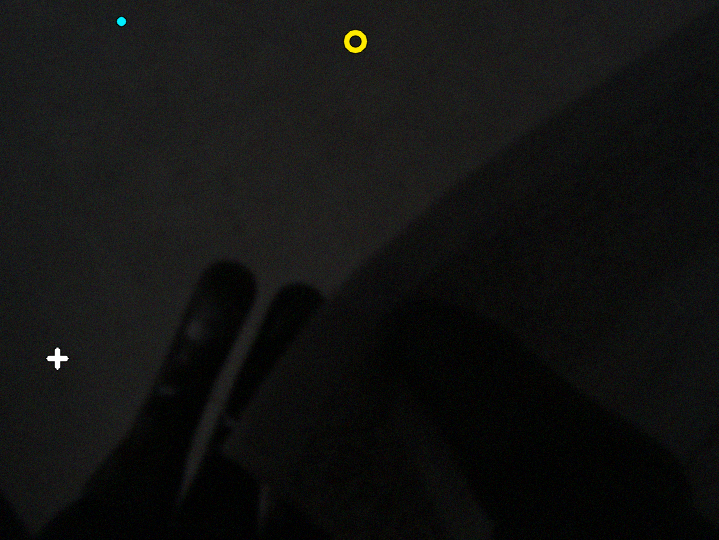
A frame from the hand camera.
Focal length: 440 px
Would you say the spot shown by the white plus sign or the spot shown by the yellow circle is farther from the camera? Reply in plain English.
The farther one is the spot shown by the white plus sign.

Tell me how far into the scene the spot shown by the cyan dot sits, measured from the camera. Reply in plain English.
69.0 cm or so.

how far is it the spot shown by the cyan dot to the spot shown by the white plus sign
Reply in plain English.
Roughly 64.5 cm in a straight line.

